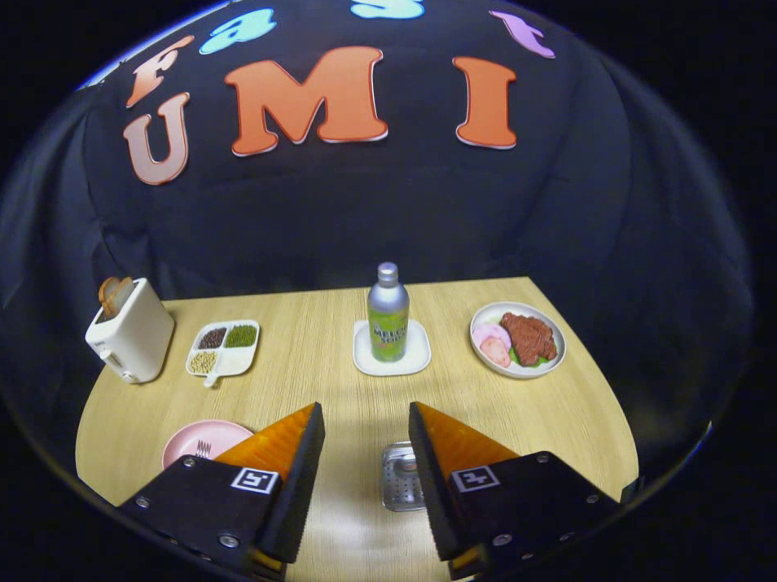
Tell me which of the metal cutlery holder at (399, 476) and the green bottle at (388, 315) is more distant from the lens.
I'd go with the green bottle.

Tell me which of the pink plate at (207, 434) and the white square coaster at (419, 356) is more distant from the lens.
I'd go with the white square coaster.

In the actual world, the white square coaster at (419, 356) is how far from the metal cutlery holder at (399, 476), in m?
~0.249 metres

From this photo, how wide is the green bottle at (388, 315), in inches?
I'd put it at 2.4 inches.

